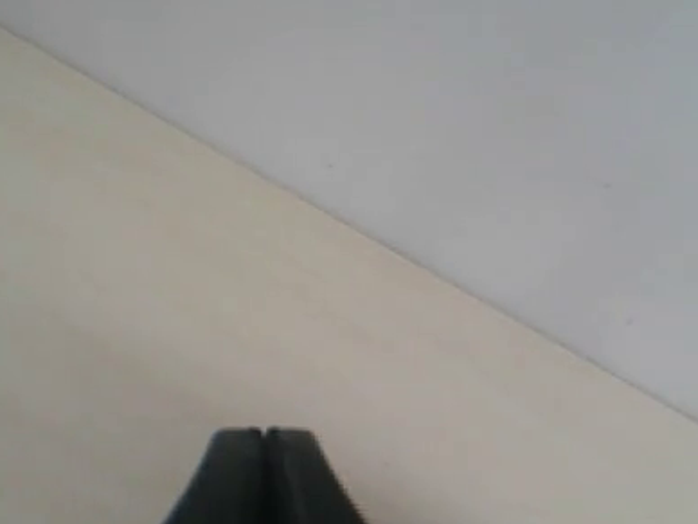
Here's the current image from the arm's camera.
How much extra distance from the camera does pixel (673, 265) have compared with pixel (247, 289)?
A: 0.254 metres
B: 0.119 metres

B

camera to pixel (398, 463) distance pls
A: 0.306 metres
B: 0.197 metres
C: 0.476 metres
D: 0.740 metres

C

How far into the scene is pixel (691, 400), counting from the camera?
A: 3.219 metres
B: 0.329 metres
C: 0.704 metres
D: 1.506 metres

C

